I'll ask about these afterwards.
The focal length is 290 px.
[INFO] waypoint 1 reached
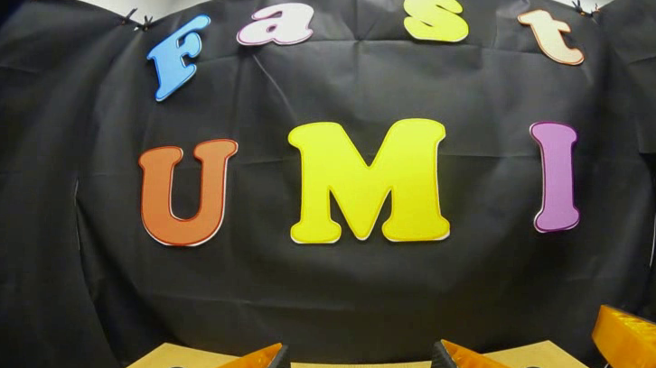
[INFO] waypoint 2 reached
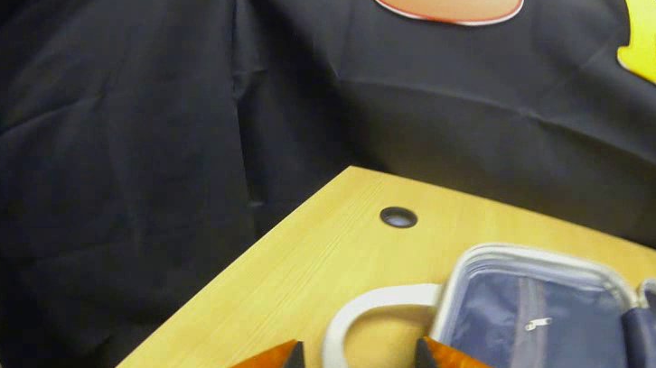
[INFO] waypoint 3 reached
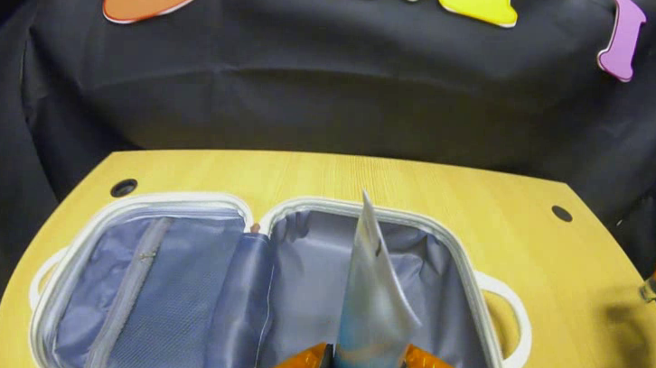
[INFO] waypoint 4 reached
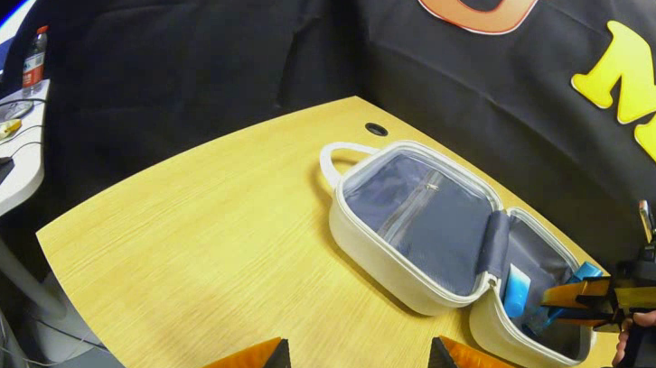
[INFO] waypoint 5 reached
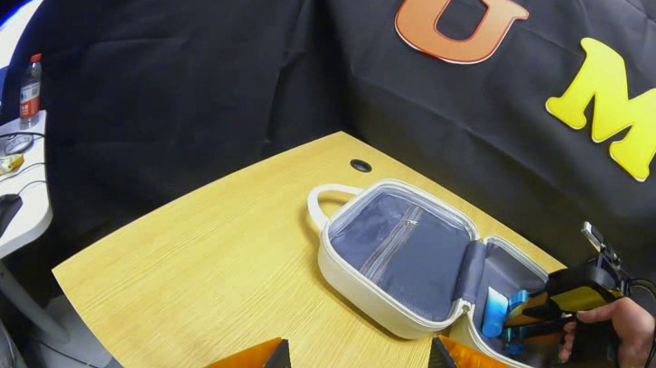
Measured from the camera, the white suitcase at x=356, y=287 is 292 mm away.
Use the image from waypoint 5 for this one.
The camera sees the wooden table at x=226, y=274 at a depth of 300 mm.
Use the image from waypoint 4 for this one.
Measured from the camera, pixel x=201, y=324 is 200 mm away.
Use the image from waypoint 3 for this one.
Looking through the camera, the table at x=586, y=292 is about 262 mm away.
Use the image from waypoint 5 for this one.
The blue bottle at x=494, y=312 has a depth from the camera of 328 mm.
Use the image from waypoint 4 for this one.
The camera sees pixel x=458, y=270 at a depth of 276 mm.
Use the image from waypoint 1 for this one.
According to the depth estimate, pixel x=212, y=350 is 517 mm from the camera.
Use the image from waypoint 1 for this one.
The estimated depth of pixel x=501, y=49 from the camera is 516 mm.
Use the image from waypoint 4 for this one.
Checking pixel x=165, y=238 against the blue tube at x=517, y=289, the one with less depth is pixel x=165, y=238.
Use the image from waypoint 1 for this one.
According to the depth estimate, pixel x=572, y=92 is 483 mm from the camera.
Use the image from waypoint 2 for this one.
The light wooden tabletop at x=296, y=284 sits 239 mm from the camera.
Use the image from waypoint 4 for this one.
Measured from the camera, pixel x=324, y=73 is 738 mm away.
